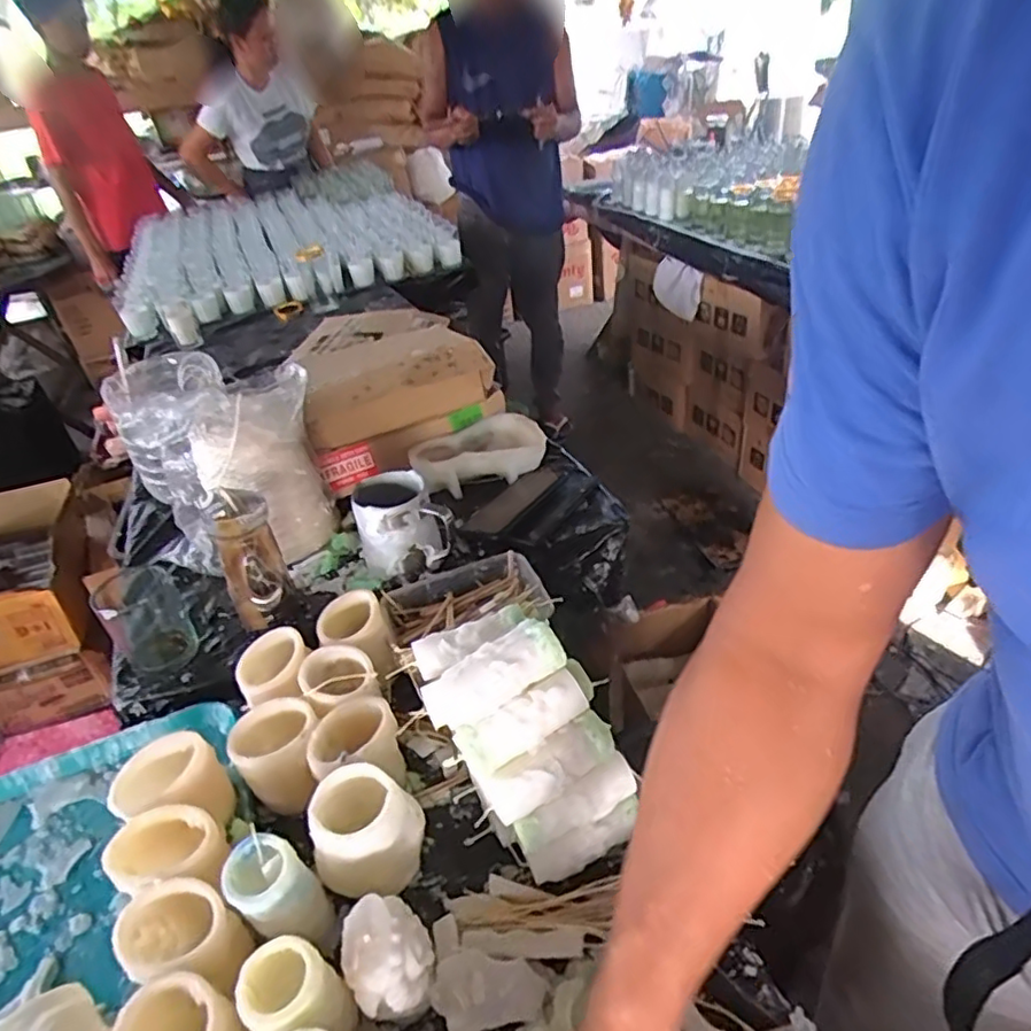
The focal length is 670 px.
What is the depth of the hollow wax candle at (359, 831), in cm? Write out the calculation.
Edge pixels: (359, 763), (359, 898)
Real span ≈ 10.6 cm
Apparent span = 898 - 763 = 135 px
Distance = focal length * real span / apparent span = 670 * 10.6 / 135 = 52.6 cm
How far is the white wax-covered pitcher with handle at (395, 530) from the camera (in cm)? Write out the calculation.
Edge pixels: (400, 470), (400, 579)
Real span ≈ 12.4 cm
Apparent span = 579 - 470 = 109 px
Distance = focal length * real span / apparent span = 670 * 12.4 / 109 = 76.2 cm
